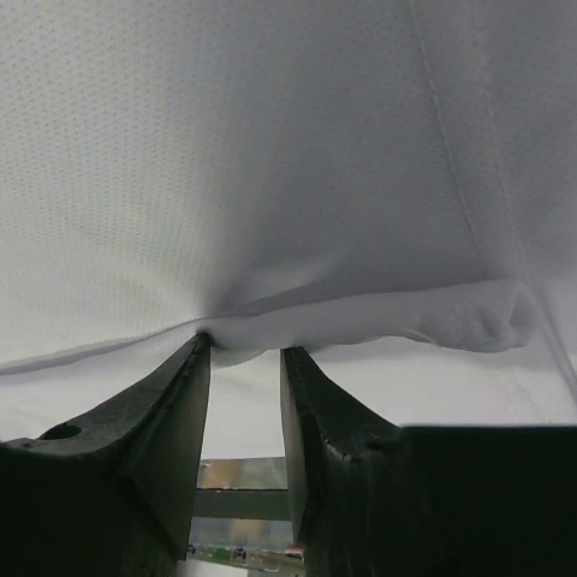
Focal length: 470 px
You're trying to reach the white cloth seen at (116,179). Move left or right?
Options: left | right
left

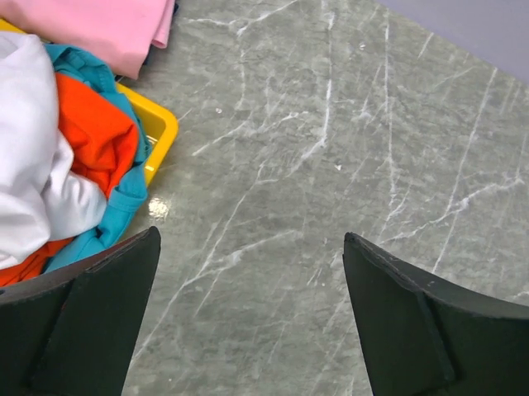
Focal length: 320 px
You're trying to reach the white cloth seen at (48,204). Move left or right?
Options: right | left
left

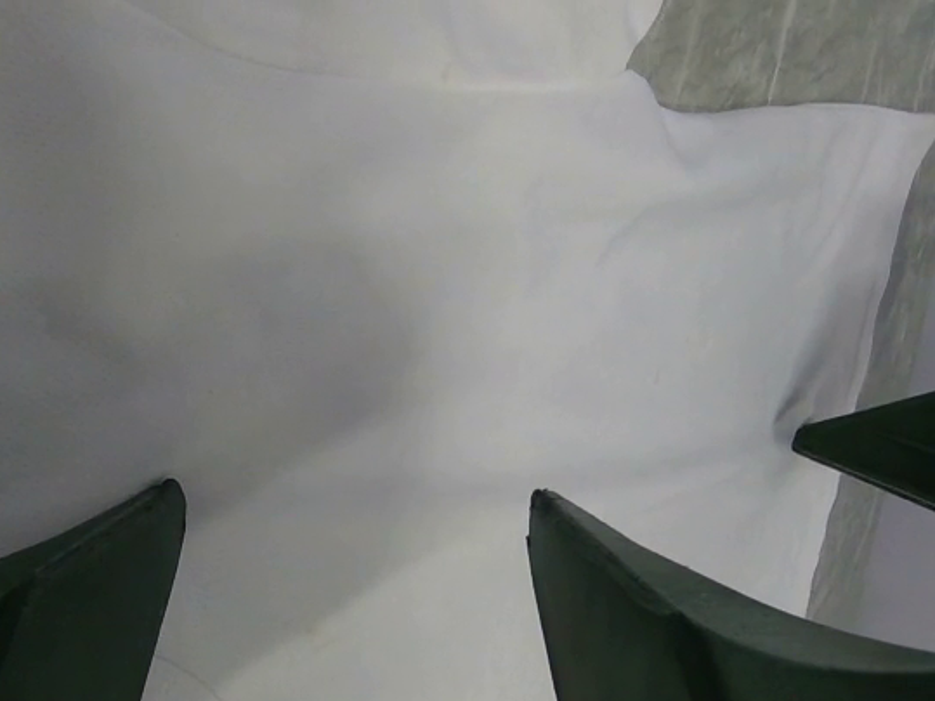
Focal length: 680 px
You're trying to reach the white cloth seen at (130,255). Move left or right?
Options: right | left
left

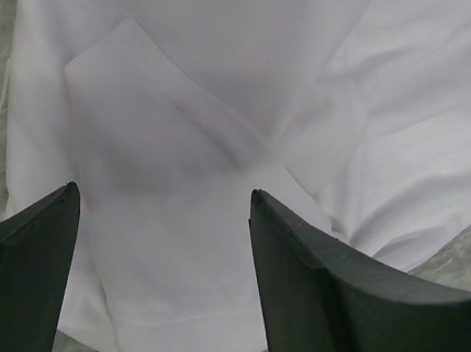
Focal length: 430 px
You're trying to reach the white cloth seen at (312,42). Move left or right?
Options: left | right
right

